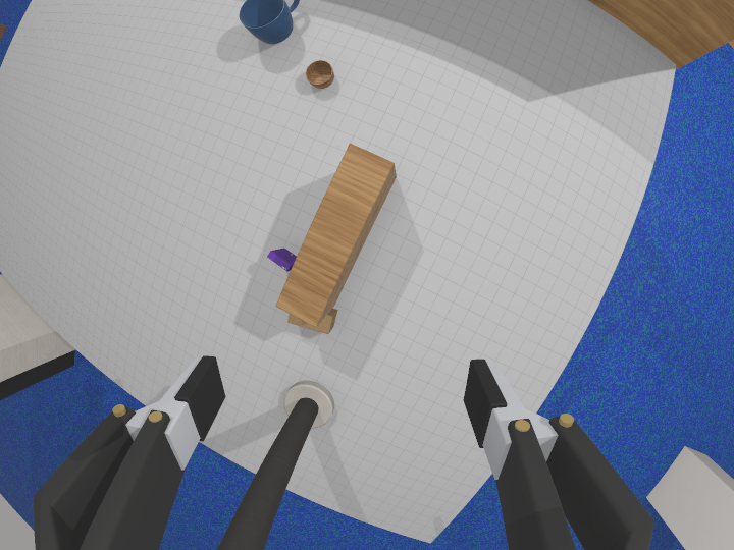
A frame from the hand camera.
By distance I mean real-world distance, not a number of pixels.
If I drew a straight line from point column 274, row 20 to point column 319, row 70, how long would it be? 11.7 cm
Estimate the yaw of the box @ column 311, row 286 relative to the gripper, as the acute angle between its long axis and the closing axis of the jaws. 64°
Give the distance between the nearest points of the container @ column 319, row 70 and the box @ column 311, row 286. 14.1 cm
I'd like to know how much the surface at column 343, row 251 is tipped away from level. 1°
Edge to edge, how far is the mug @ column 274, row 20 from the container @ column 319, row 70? 8.5 cm
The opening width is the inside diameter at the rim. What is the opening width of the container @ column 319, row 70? 4.3 cm
